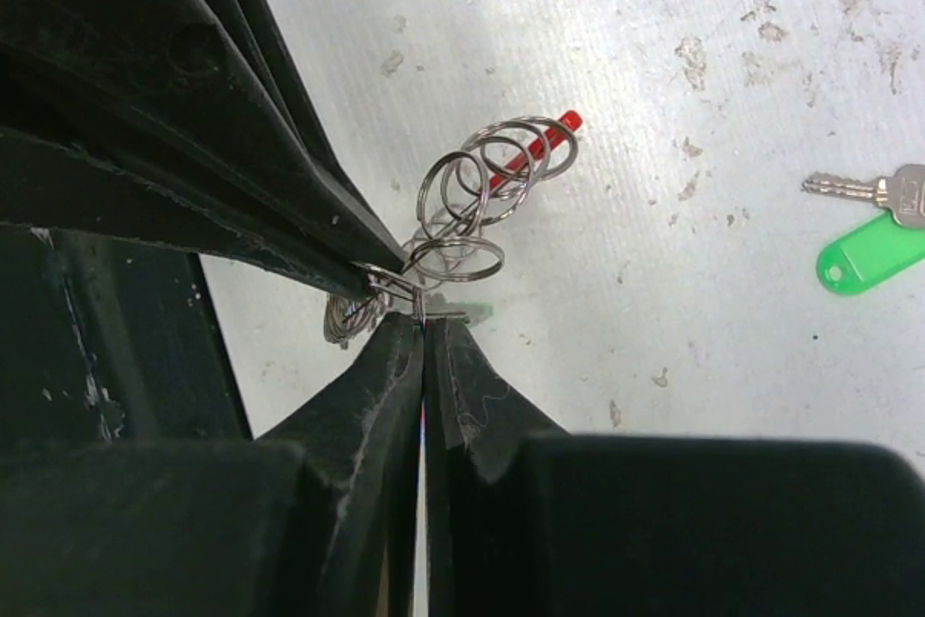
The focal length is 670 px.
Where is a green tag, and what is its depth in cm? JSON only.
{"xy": [881, 247], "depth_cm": 25.9}
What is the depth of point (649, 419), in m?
0.276
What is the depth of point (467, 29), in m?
0.278
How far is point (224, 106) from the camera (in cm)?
10.5
